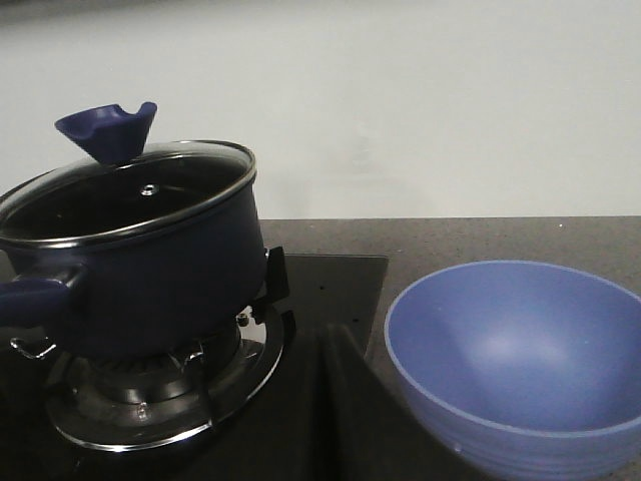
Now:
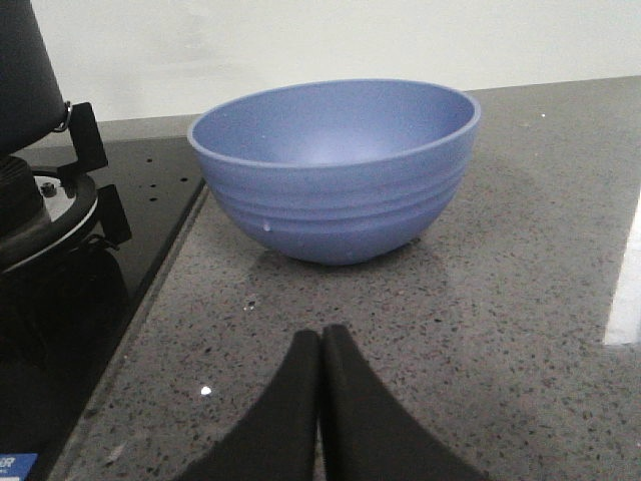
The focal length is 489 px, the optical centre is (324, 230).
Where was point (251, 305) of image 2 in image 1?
out of view
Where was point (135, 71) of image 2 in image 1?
[307, 181]
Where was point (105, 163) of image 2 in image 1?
[288, 293]
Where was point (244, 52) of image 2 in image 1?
[407, 168]
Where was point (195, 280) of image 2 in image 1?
hidden
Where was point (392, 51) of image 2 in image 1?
[558, 170]
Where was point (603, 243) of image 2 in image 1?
out of view
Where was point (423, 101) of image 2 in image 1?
[612, 301]
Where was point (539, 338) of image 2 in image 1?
out of view
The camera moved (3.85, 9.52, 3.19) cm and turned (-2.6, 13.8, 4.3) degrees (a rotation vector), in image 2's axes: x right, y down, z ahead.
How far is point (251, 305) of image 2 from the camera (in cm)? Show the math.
Same point in image 1: out of view, so can't triangulate
Estimated depth ≈ 23.9 cm
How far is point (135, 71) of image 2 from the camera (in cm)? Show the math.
Same point in image 1: (307, 181)
Lens distortion: small
Without the rotation = (307, 181) rotated by (2.6, -13.8, -4.3) degrees = (181, 162)
Shift in y = 162 − 71 = 91 px
Pixels from centre = 162 − 230 = -68 px
Depth = (focal length × move down − pixels from centre × move ahead) / shift = (489 × 9.52 − (-68) × 3.19) / 91 = (4655.28 − (-216.92)) / 91 = 4872.2 / 91 = 53.5 cm
